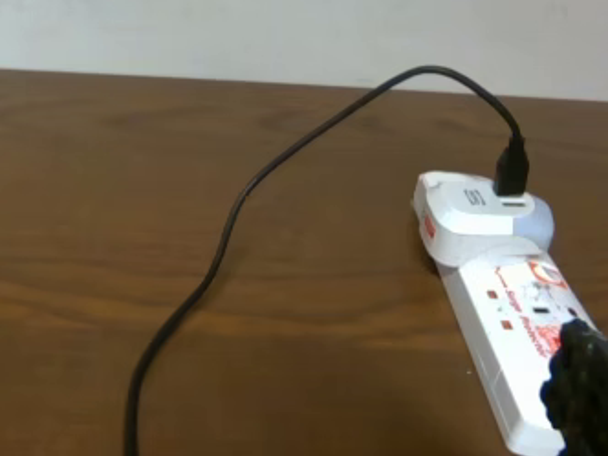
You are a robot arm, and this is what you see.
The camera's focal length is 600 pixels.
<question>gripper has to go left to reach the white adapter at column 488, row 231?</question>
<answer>no</answer>
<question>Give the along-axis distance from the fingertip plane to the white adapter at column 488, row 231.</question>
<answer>0.217 m</answer>
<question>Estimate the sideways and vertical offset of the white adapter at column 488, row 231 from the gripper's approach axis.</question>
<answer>0.137 m right, 0.097 m down</answer>
